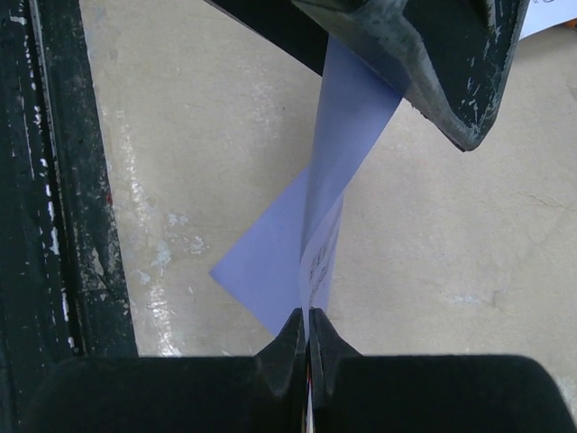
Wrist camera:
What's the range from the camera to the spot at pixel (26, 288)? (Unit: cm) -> 27.4 centimeters.
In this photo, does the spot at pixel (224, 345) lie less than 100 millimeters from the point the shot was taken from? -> No.
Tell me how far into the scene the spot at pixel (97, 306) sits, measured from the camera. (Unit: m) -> 0.283 meters.
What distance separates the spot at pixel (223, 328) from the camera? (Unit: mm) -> 274 millimeters.
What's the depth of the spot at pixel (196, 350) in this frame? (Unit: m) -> 0.272 meters.
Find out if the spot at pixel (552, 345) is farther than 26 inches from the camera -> No.
